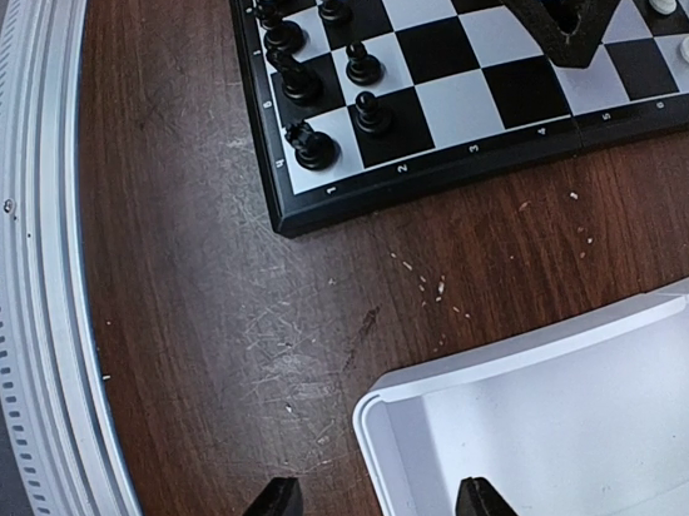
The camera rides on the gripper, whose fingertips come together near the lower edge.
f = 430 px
Quick check: fingertips to the white tray at (566, 415), along the approach axis, how far? No need to be exact. Use a full sentence.

Projected onto the approach axis, the distance from the fingertips to the white tray at (566, 415) comes to 7 centimetres.

Can you see if the white tray at (566, 415) is left of the fingertips?

No.

